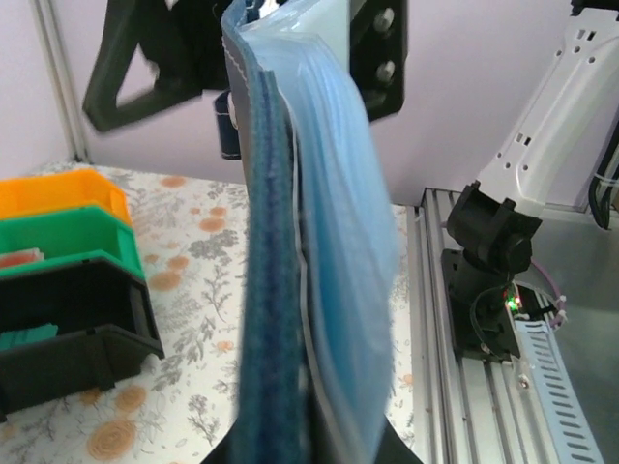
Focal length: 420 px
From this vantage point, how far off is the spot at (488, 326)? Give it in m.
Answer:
Approx. 0.487 metres
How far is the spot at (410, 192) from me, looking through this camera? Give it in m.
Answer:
Approx. 0.816 metres
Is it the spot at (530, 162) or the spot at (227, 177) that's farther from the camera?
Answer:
The spot at (227, 177)
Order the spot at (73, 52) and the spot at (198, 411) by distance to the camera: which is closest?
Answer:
The spot at (198, 411)
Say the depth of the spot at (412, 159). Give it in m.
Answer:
Approx. 0.780 metres
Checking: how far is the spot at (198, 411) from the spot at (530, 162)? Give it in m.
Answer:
Approx. 0.404 metres
